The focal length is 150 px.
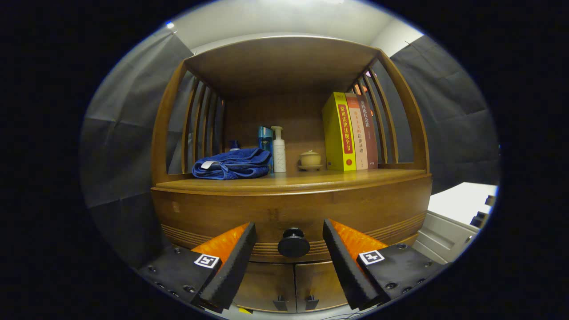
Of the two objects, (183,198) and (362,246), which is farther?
(183,198)

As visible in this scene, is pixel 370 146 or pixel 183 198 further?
pixel 370 146

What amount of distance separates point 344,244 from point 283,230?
0.115 meters

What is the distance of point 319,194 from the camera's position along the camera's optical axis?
0.630ft

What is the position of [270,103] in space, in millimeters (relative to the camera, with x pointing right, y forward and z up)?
(-76, 553, 299)

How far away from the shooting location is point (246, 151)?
35.9 cm

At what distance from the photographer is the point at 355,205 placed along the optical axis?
0.623 ft

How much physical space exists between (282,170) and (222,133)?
30.0 centimetres

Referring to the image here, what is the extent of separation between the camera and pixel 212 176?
1.001ft

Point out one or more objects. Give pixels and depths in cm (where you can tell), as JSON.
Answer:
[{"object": "blue bottle", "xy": [266, 138], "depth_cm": 47.7}, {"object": "folded blue towel", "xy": [232, 163], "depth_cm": 30.5}, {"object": "wooden countertop", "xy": [311, 178]}, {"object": "white pump bottle", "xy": [278, 151], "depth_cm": 49.9}, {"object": "small lidded jar", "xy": [310, 158], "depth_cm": 46.3}]

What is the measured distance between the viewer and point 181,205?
0.191 metres

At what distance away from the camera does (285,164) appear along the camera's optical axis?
519 millimetres

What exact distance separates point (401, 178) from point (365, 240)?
0.551 ft

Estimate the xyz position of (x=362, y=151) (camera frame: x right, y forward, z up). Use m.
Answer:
(0.212, 0.377, 0.048)

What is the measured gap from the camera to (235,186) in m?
0.202

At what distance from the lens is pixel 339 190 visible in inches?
7.50

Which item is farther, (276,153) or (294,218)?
(276,153)

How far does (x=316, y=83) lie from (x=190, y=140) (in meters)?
0.492
